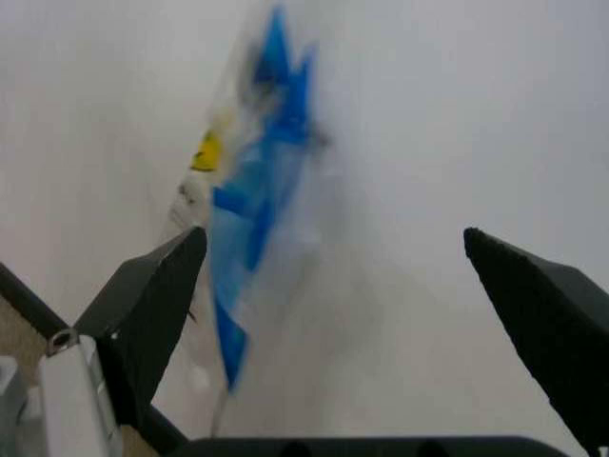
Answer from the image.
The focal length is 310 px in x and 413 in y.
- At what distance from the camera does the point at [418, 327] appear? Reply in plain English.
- Measured from the camera, the point at [418, 327] is 298mm away.
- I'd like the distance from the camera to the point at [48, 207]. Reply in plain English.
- The point at [48, 207] appears at a camera distance of 517mm.
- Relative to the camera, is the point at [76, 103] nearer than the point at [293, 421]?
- Nope
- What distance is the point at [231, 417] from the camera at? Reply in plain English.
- In camera coordinates, the point at [231, 417] has a depth of 421mm.
